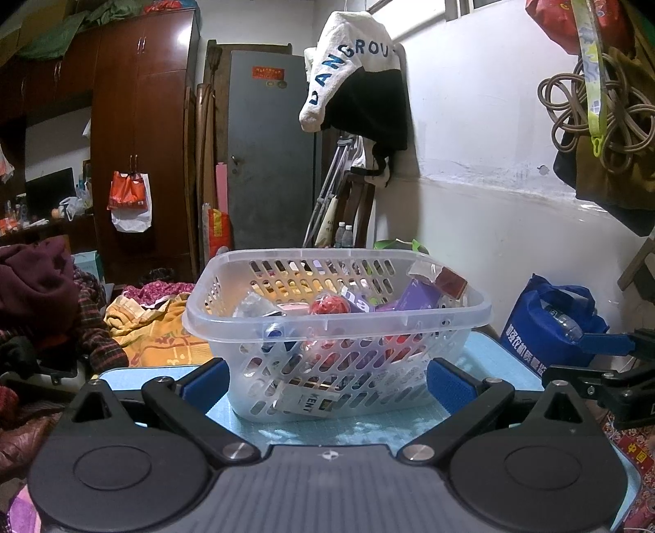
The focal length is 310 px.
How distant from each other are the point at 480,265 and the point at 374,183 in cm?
70.6

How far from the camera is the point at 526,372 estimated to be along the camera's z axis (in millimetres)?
365

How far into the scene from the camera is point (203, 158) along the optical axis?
7.208ft

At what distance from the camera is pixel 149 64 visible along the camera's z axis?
1478 millimetres

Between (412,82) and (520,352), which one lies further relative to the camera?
(412,82)

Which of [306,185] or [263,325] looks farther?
[306,185]

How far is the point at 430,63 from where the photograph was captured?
36.90 inches

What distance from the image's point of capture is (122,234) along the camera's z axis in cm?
191.3

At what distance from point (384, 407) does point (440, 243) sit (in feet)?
3.117

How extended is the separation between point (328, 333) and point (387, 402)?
0.128 meters

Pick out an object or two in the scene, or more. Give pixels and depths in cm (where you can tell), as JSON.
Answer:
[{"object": "red ball", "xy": [327, 305], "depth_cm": 31.0}, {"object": "white KENT pack", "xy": [305, 399], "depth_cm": 27.7}, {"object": "dark red box", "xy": [452, 283], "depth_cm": 30.4}, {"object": "blue shopping bag", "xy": [552, 323], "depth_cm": 56.0}, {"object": "clear slotted plastic basket", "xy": [336, 323]}]

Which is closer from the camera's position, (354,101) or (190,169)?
(354,101)

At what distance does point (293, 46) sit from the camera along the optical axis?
7.011 ft

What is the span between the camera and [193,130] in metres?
2.038

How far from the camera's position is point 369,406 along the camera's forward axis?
0.298m

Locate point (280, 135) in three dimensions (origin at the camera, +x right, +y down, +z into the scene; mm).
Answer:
(-398, -1328, 2343)

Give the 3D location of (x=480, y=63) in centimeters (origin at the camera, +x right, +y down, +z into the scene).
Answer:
(51.0, -75.6, 70.5)

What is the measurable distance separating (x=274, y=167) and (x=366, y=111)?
152.5cm
